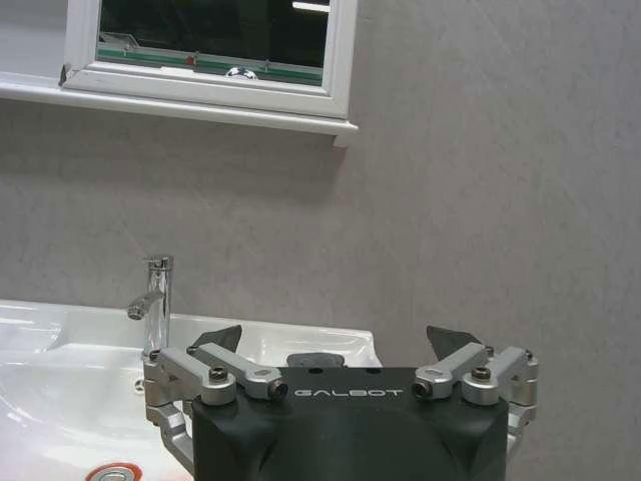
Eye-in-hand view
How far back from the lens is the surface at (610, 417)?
804 mm.
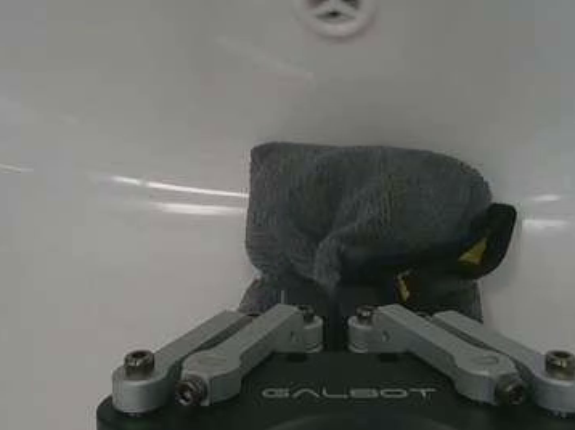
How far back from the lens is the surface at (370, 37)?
211 mm.
